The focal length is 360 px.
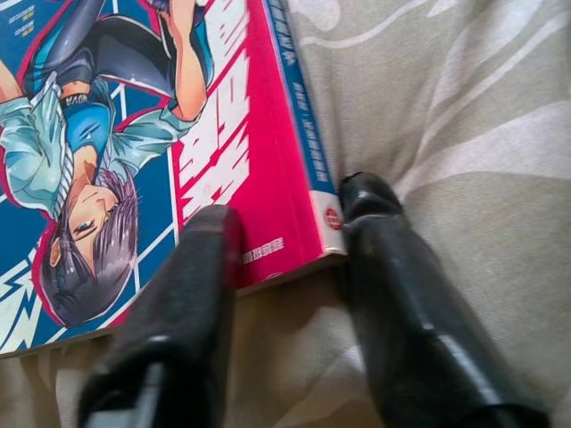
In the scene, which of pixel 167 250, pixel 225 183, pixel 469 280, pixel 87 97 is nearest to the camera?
pixel 469 280

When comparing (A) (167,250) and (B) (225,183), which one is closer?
(B) (225,183)

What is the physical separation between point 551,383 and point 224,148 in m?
0.10

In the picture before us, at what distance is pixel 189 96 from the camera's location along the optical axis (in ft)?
0.41

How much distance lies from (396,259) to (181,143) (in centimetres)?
8.1

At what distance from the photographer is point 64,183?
0.470ft

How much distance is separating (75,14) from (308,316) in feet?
0.57

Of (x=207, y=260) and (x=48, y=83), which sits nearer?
(x=207, y=260)

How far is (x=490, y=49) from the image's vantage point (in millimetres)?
88

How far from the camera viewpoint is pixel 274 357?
0.304 ft

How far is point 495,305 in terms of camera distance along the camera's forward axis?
0.07 m

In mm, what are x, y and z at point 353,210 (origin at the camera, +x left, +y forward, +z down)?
(-19, 96, 0)

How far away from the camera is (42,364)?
0.472ft

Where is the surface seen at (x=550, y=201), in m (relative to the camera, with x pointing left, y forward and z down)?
(-0.056, 0.074, -0.002)

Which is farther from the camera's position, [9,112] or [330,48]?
[9,112]

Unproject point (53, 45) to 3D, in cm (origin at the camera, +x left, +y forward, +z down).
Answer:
(10.8, 16.7, -7.9)

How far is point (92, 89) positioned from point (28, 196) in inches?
2.08

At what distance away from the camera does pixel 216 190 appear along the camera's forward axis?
10.8cm

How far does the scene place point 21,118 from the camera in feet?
0.54

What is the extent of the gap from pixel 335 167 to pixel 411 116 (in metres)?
0.02

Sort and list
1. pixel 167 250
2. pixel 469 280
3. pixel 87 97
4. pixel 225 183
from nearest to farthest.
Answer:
pixel 469 280
pixel 225 183
pixel 167 250
pixel 87 97

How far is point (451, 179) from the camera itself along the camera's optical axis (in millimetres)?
85

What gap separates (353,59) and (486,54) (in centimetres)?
3.5
